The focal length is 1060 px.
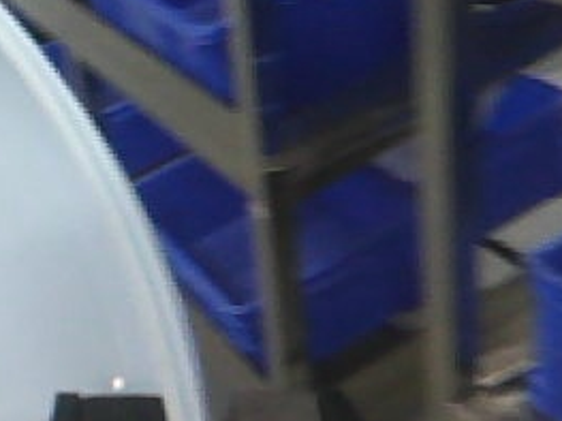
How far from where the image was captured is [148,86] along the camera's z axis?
1520mm

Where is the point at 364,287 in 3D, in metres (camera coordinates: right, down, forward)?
(0.104, 0.096, 1.349)

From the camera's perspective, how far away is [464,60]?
0.976m

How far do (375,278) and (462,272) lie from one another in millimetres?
292

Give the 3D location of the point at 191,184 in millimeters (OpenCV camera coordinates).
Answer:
(-155, -45, 1824)

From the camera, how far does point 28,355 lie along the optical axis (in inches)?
6.14

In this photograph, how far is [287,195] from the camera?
1292 mm

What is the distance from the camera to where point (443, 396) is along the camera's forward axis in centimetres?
111.7

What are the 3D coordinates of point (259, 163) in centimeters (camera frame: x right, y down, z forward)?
(-2.6, -5.8, 128.3)

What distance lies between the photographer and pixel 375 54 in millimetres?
1365

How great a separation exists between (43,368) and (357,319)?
47.75 inches

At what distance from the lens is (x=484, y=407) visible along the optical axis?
3.704 ft

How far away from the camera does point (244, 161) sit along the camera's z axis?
1317 millimetres

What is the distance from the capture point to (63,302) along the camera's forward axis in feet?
0.494

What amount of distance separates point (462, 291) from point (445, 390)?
4.26 inches
